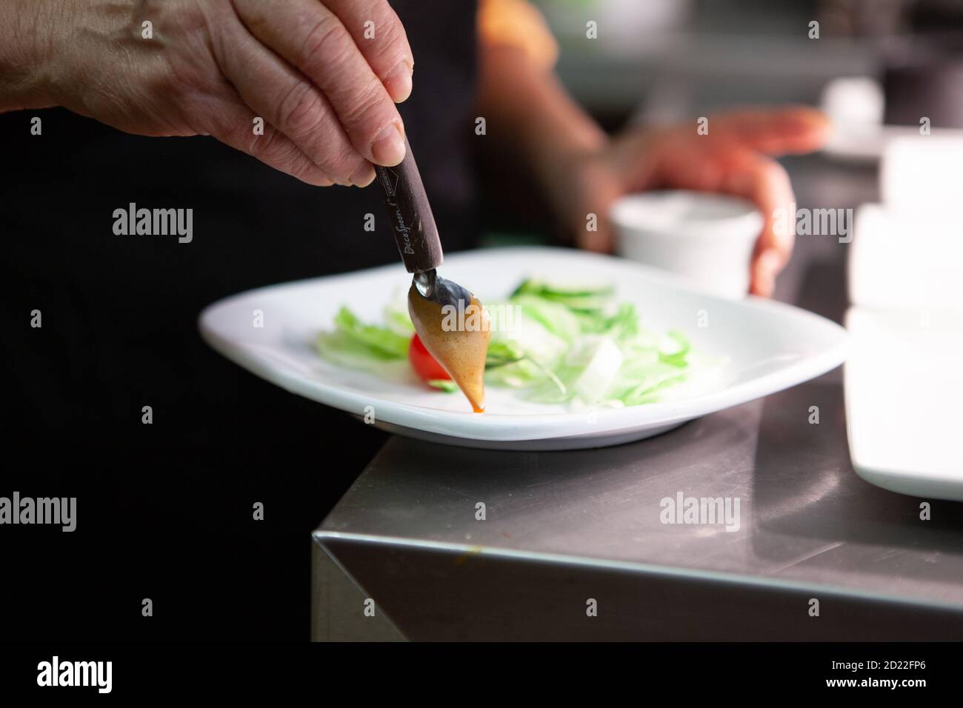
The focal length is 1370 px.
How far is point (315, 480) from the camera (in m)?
0.713
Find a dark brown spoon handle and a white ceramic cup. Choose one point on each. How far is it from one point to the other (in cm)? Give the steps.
Dark brown spoon handle: pixel (410, 214), depth ≈ 51.7 cm
White ceramic cup: pixel (690, 236), depth ≈ 70.8 cm
Gap across the image ≈ 13.6 cm
Depth gap = 70.8 − 51.7 = 19.1 cm
Total distance = √(gap across the image² + depth gap²) = √(13.6² + 19.1²) = 23.4 cm
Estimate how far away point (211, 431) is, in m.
0.741
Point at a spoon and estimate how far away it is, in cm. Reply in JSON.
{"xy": [432, 290], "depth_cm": 53.5}
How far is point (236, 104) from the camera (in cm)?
52.7
